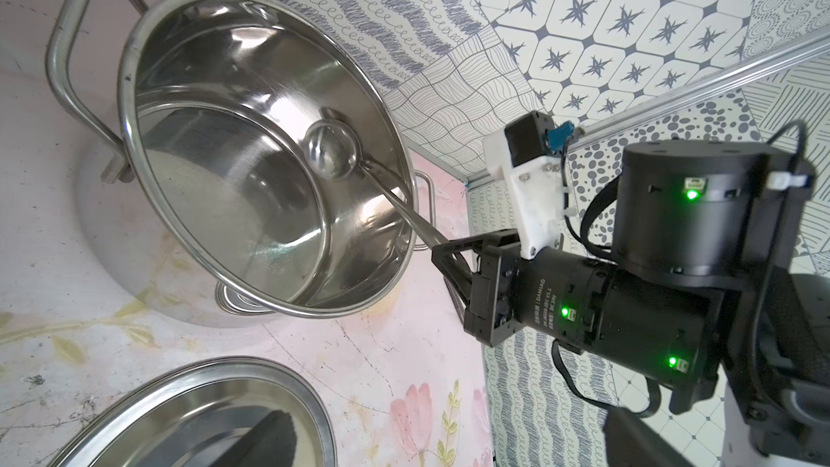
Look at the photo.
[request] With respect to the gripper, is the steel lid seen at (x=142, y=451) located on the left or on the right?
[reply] Left.
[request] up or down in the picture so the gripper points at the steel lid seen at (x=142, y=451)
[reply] Down.
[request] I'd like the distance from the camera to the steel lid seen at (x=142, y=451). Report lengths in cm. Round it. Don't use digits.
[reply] Twenty-seven centimetres.
